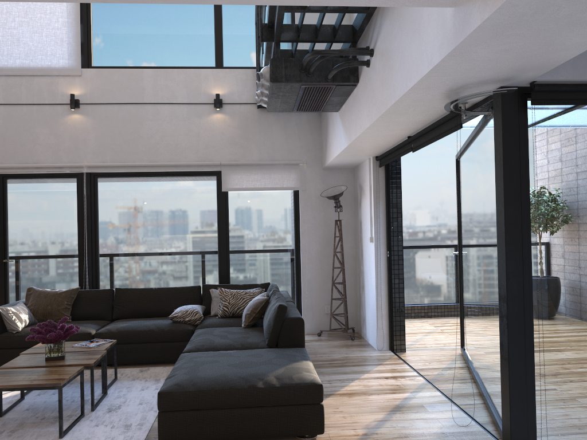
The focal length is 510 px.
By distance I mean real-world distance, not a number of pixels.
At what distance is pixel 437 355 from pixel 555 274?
2.59 metres

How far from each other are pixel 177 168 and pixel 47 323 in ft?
9.21

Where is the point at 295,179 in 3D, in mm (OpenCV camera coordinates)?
(25, -598, 6304)

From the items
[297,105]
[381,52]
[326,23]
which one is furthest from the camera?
[297,105]

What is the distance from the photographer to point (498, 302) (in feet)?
10.5

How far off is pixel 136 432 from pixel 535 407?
7.92ft

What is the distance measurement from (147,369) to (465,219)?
331 cm

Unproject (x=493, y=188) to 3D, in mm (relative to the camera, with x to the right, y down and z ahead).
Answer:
(1280, -250, 3248)

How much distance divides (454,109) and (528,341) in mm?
1408

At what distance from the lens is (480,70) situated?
2.52 m

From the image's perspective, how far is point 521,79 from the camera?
8.84 feet

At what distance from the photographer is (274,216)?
6369 mm

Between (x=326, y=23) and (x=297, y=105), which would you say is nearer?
(x=326, y=23)

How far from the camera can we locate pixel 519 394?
9.20 feet

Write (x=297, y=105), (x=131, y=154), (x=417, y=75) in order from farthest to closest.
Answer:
(x=131, y=154), (x=297, y=105), (x=417, y=75)

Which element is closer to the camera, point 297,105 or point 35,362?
point 35,362

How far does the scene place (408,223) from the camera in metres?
42.7

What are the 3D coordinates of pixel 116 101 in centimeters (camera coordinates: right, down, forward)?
(-215, -153, 615)

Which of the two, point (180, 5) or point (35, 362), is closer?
point (35, 362)

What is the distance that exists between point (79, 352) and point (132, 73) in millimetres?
3569

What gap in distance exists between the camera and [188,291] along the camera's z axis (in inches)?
225

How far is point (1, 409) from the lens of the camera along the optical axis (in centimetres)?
360

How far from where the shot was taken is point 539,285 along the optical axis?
2.86 m
